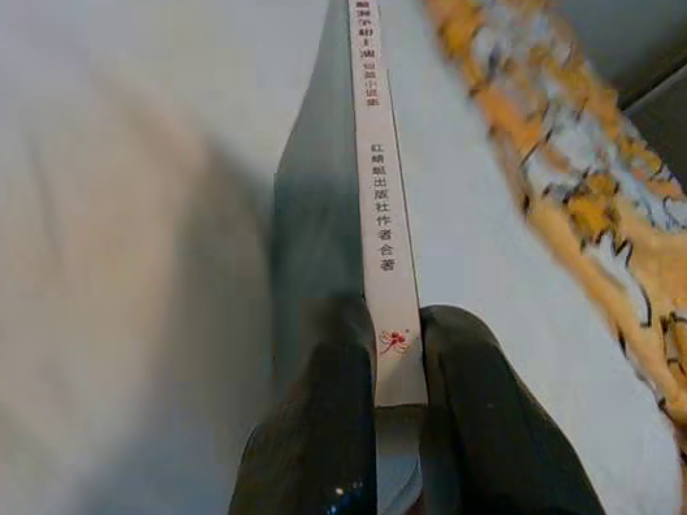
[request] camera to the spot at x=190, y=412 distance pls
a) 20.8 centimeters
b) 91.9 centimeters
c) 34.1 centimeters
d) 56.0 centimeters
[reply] a)
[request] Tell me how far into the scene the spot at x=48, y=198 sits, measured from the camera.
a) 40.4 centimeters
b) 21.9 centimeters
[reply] b)
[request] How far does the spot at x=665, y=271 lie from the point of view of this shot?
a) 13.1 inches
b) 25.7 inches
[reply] b)
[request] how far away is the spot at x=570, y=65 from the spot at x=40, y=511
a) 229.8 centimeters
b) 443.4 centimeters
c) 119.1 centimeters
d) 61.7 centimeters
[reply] c)
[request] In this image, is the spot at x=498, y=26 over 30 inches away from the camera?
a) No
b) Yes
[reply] b)
